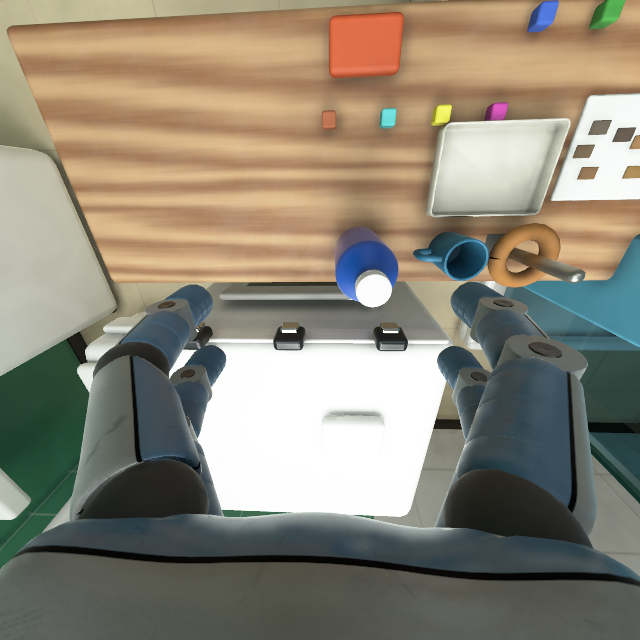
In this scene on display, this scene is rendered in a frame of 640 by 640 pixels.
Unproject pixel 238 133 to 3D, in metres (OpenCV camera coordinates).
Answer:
(-0.133, -0.305, 0.409)

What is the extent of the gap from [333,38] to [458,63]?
0.599ft

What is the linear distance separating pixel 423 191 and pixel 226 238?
373mm

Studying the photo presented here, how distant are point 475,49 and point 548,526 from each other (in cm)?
55.1

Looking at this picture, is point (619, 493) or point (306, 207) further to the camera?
point (619, 493)

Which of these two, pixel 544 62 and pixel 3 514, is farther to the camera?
pixel 3 514

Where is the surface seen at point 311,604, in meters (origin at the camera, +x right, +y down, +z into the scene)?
(-0.001, 0.026, 0.023)

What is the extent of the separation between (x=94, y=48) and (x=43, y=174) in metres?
1.098

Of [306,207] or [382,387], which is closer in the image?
[306,207]

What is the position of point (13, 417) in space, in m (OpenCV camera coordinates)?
(-1.528, 0.486, 1.244)

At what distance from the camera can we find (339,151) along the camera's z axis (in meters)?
0.414

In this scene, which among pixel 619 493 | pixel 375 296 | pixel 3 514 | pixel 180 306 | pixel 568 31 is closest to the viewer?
pixel 180 306

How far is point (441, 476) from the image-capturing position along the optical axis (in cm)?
143.3

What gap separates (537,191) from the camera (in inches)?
16.45

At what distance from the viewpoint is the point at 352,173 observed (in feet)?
1.405

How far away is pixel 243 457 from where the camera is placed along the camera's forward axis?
2.291 feet

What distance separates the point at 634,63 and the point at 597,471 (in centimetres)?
201.2

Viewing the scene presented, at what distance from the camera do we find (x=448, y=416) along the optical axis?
69.41 inches

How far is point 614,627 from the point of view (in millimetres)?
22

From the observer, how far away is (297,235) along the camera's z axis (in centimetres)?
48.0

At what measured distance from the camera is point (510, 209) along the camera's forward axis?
1.445ft

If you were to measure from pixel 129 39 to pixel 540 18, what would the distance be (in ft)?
1.842

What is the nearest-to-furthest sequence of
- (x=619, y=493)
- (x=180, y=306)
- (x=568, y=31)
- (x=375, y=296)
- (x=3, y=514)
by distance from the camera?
(x=180, y=306), (x=375, y=296), (x=568, y=31), (x=3, y=514), (x=619, y=493)
